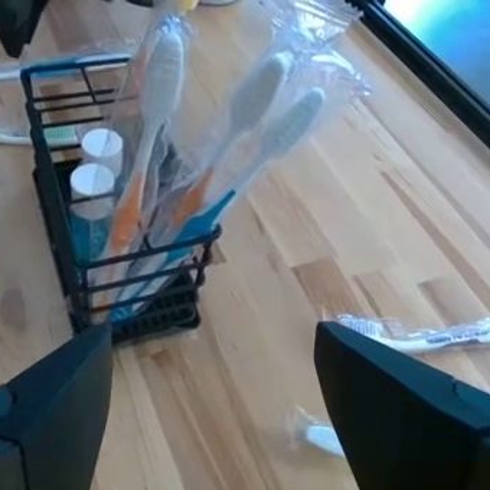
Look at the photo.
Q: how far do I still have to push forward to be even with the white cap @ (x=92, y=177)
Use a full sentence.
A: The forward offset of the white cap @ (x=92, y=177) from the gripper's fingertips along the tool axis is 14.3 cm.
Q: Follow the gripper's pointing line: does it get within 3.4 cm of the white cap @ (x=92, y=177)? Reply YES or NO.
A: NO.
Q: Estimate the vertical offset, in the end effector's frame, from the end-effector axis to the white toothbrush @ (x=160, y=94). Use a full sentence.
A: The up/down move of the end effector in its own frame that lines it up with the white toothbrush @ (x=160, y=94) is 5.2 cm up.
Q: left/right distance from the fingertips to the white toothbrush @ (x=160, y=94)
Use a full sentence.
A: The off-center distance of the white toothbrush @ (x=160, y=94) from the gripper centerline is 1.7 cm left.
